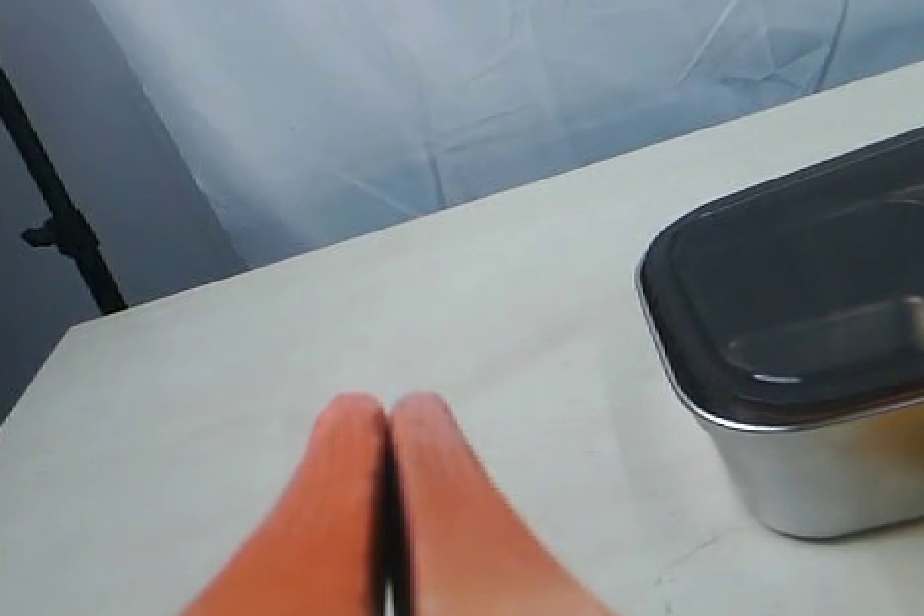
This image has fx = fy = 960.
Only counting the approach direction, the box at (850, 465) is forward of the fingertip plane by 167 millimetres.
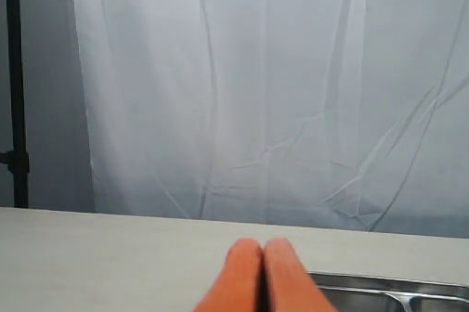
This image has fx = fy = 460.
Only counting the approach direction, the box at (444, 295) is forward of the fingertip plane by 273 millimetres.
